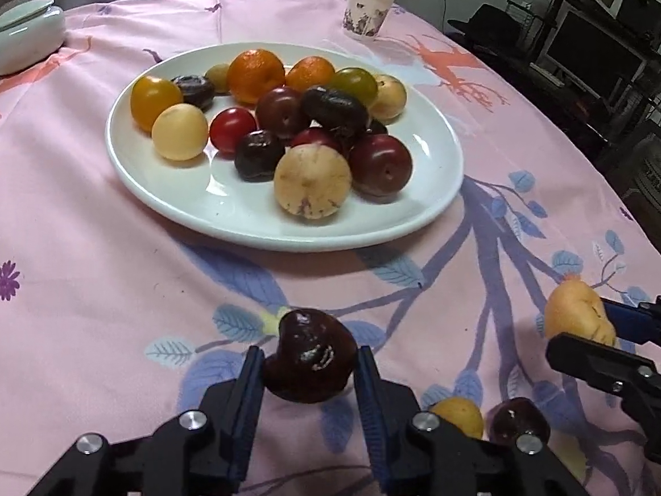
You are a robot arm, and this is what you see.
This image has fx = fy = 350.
Query: The white plate @ (172, 190) never gets reached by a sideways scan starting at the image centre if the scan goes which way, right or left?
Result: right
Query: If your backpack had only a little room left, which would be harder to squeeze in: the dark red plum @ (309, 363) or the paper cup @ (368, 10)?
Result: the paper cup
Query: Would someone be mistaken to describe the dark red plum @ (309, 363) as smaller than the paper cup @ (368, 10)?
Result: no
Query: Sweeping upward from the bottom border of the picture, would the paper cup @ (368, 10) be reached before the dark red plum @ (309, 363)?
Result: no
